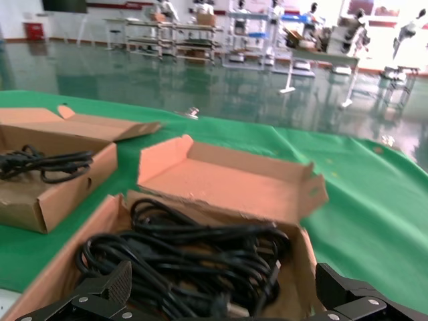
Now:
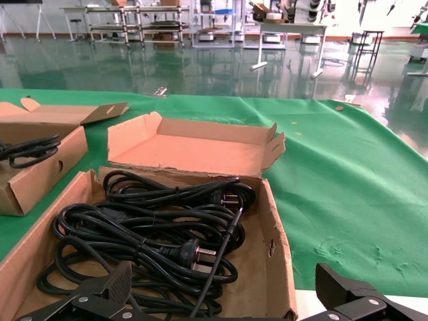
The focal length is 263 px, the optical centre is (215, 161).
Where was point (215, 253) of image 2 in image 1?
[247, 313]
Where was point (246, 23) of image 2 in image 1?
[277, 47]
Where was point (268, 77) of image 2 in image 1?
[294, 103]
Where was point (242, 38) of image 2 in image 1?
[272, 62]
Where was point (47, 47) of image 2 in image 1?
[86, 53]
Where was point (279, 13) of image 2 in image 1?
[312, 42]
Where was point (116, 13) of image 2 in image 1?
[153, 28]
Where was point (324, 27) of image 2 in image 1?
[357, 60]
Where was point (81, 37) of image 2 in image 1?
[117, 46]
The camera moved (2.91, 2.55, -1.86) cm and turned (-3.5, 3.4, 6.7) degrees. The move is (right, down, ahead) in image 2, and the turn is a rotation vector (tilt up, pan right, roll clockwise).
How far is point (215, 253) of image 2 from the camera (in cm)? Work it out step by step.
Match in image 1: (247, 313)
Lens distortion: small
Corrected for the turn = (247, 313) rotated by (3.5, -3.4, -6.7) degrees = (246, 288)
Shift in y = 288 - 253 = 35 px
Pixels from centre = 288 - 161 = 127 px
Depth = (focal length · move down - pixels from centre · move ahead) / shift = (263 · 2.55 - 127 · (-1.86)) / 35 = (670.65 - (-236.22)) / 35 = 906.87 / 35 = 25.9 cm
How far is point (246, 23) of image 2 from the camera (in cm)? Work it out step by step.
Match in image 1: (277, 47)
Lens distortion: small
Corrected for the turn = (277, 47) rotated by (3.5, -3.4, -6.7) degrees = (247, 23)
Shift in x = 247 - 246 = 1 px, too small to triangulate
Depth ≈ 395.9 cm
